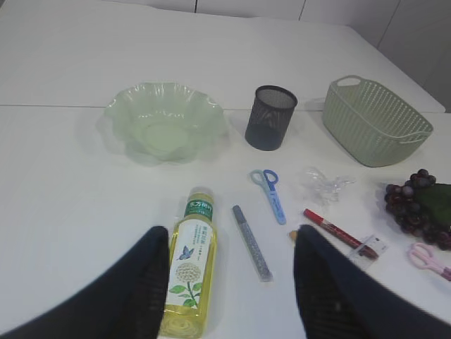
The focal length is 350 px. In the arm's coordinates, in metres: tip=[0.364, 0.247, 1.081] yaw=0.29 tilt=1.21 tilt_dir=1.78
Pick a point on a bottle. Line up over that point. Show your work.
Bottle: at (188, 271)
Going straight down, the gripper lands: below the image
Error right in the image ≈ 0.009 m
Error up in the image ≈ 0.142 m
Image right, in the arm's axes = (cos(yaw), sin(yaw)) = (cos(0.29), sin(0.29)) = (0.958, 0.286)
Image up, in the arm's axes = (-sin(yaw), cos(yaw)) = (-0.286, 0.958)
Move = error right × image right + error up × image up = 0.009 × (0.958, 0.286) + 0.142 × (-0.286, 0.958) = (-0.032, 0.139) m
Target = tip + move = (0.364, 0.247) + (-0.032, 0.139) = (0.332, 0.386) m
Distance to move = √((-0.032)² + 0.139²) = 0.143 m
Lined up before moving (within 0.02 m)? 0.143 ≥ 0.02, so no
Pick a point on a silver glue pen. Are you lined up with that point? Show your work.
Silver glue pen: at (251, 242)
Going straight down, the gripper lands: below the image
Error right in the image ≈ 0.104 m
Error up in the image ≈ 0.229 m
Image right, in the arm's axes = (cos(yaw), sin(yaw)) = (cos(0.29), sin(0.29)) = (0.958, 0.286)
Image up, in the arm's axes = (-sin(yaw), cos(yaw)) = (-0.286, 0.958)
Move = error right × image right + error up × image up = 0.104 × (0.958, 0.286) + 0.229 × (-0.286, 0.958) = (0.034, 0.249) m
Target = tip + move = (0.364, 0.247) + (0.034, 0.249) = (0.398, 0.496) m
Distance to move = √(0.034² + 0.249²) = 0.251 m
Lined up (within 0.02 m)? 0.251 ≥ 0.02, so no
